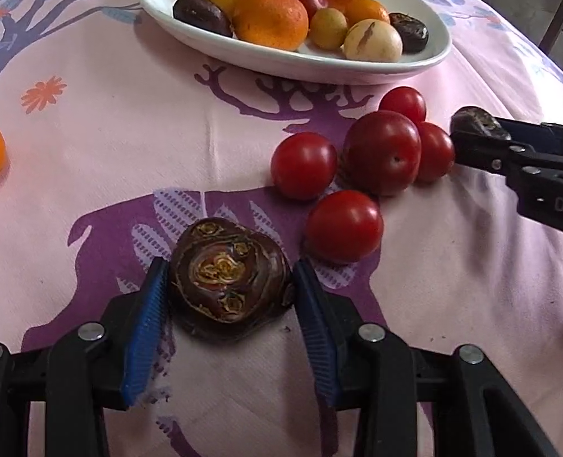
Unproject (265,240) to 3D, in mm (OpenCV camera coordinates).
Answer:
(-5, 4, 116)

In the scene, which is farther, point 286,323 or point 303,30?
point 303,30

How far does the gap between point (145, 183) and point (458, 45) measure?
333mm

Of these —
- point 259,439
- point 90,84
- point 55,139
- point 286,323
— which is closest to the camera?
point 259,439

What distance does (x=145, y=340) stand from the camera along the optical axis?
0.278 feet

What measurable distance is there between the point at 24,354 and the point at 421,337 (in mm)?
140

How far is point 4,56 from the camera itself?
179 millimetres

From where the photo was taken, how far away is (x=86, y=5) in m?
0.226

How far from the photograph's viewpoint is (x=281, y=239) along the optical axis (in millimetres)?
146

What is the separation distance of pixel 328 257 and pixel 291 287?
24mm

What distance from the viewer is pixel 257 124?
6.95 inches

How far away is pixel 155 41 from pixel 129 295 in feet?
0.625

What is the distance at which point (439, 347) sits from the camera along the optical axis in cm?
13.1

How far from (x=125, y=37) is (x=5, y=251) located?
176 mm

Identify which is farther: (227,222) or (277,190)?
(277,190)

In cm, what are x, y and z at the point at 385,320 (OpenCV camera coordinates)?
(4.3, 3.8, 13.5)

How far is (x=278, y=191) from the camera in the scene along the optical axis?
158mm

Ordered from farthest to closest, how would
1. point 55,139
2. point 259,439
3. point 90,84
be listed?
point 90,84 > point 55,139 > point 259,439

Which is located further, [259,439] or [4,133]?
[4,133]

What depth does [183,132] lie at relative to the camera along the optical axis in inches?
6.52

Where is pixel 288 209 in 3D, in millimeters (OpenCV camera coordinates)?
(3, -8, 154)

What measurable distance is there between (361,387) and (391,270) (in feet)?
0.273

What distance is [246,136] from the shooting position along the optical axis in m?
0.171
